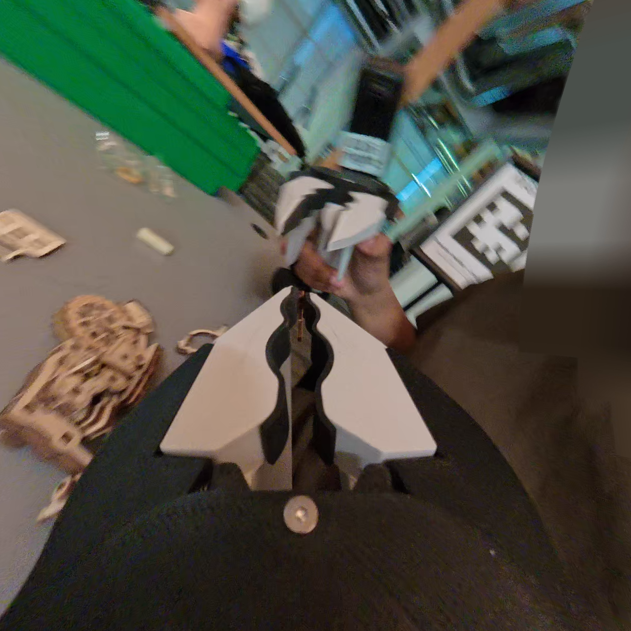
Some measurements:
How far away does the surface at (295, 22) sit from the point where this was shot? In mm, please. ~4826 mm
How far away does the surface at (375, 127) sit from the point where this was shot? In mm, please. ~248 mm
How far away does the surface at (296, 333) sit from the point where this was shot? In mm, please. ~358 mm
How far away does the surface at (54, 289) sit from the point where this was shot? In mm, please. ~151 mm
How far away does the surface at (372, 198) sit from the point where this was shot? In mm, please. ~220 mm
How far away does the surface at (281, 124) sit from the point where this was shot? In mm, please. ~1418 mm
